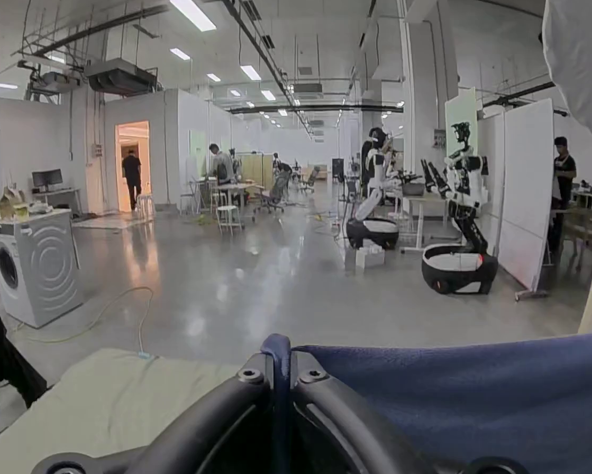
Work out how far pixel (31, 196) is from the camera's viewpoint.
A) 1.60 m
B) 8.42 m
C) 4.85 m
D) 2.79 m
C
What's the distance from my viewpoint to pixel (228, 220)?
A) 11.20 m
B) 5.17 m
B
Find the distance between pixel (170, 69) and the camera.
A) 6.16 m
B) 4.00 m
A
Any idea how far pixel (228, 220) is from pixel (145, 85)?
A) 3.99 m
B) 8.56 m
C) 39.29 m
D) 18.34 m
A
